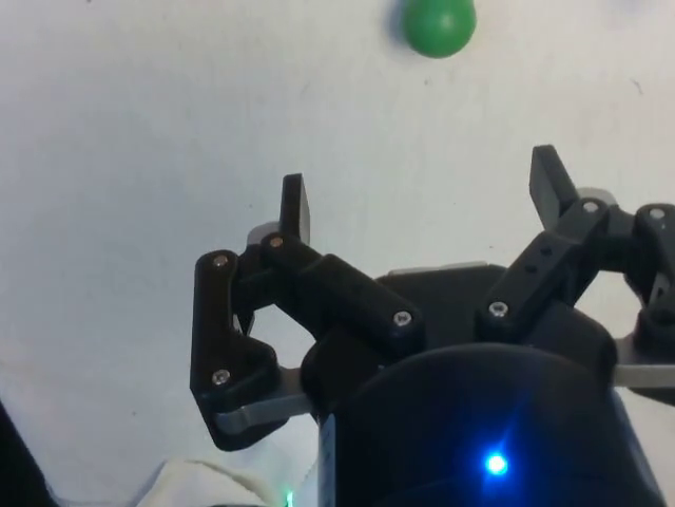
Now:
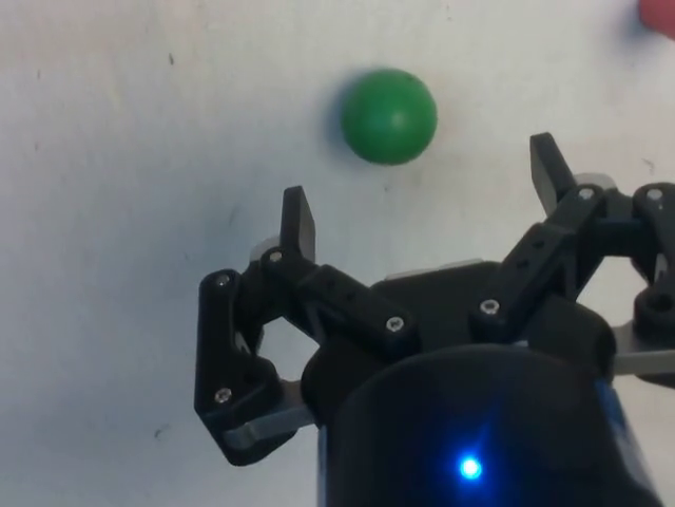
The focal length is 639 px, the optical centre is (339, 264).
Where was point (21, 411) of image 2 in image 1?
[111, 238]
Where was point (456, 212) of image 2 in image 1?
[478, 109]
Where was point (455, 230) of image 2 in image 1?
[475, 125]
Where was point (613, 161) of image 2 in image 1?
[608, 79]
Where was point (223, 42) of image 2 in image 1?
out of view
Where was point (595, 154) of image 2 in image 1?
[595, 72]
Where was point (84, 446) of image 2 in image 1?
[156, 276]
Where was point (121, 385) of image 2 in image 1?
[193, 226]
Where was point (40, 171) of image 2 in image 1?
[161, 36]
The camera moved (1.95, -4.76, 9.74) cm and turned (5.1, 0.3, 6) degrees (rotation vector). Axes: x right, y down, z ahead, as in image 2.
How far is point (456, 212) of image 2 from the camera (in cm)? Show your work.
In image 1: (478, 109)
Lens distortion: small
With the camera's turn undone = (478, 109) rotated by (-5.1, -0.3, -6) degrees = (458, 155)
Parallax in y = 155 − 212 = -57 px
Pixels from centre = 155 − 264 = -109 px
Depth = (focal length × move down − pixels from centre × move ahead) ÷ parallax = (639 × (-4.76) − (-109) × 9.74) ÷ (-57) = (-3041.64 − (-1061.66)) ÷ (-57) = -1979.98 ÷ (-57) = 34.7 cm
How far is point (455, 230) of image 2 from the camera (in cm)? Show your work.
In image 1: (475, 125)
Lens distortion: small
With the camera's turn undone = (475, 125) rotated by (-5.1, -0.3, -6) degrees = (457, 171)
Parallax in y = 171 − 230 = -59 px
Pixels from centre = 171 − 264 = -93 px
Depth = (focal length × move down − pixels from centre × move ahead) ÷ parallax = (639 × (-4.76) − (-93) × 9.74) ÷ (-59) = (-3041.64 − (-905.82)) ÷ (-59) = -2135.82 ÷ (-59) = 36.2 cm
